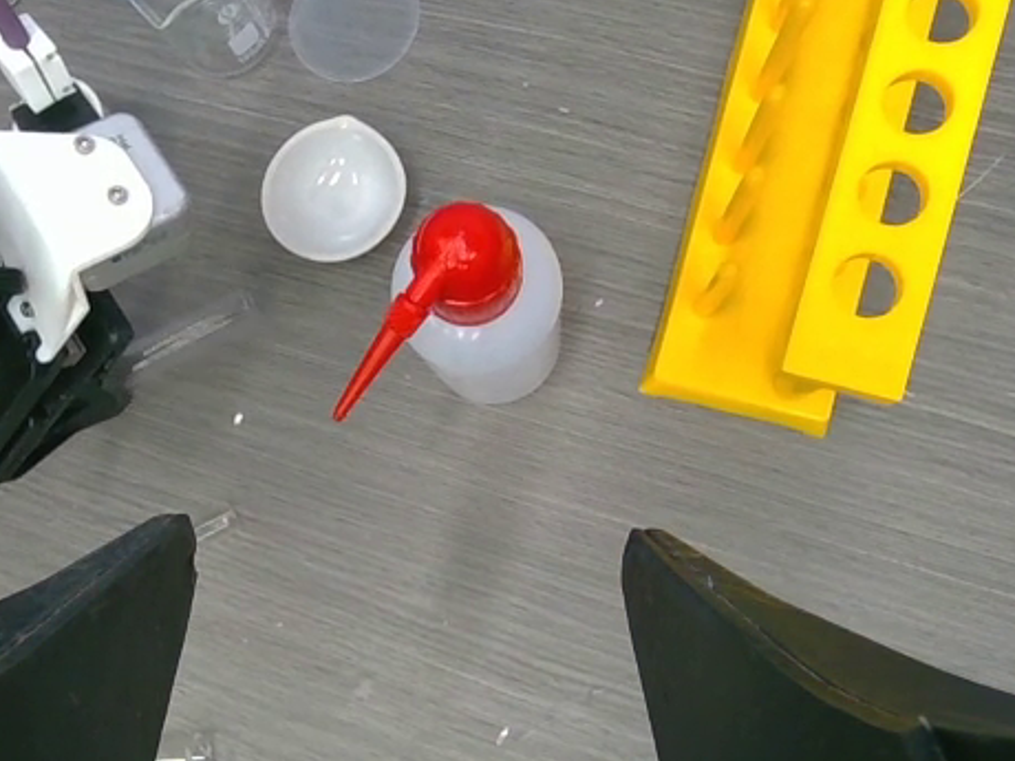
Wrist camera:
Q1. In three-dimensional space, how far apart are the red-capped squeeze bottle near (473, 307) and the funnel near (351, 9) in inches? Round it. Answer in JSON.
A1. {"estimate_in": 9}

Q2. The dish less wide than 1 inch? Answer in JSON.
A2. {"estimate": false}

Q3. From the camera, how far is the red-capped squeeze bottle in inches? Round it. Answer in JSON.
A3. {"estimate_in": 10}

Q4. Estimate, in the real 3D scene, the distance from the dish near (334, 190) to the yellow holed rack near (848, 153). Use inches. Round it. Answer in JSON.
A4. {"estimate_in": 8}

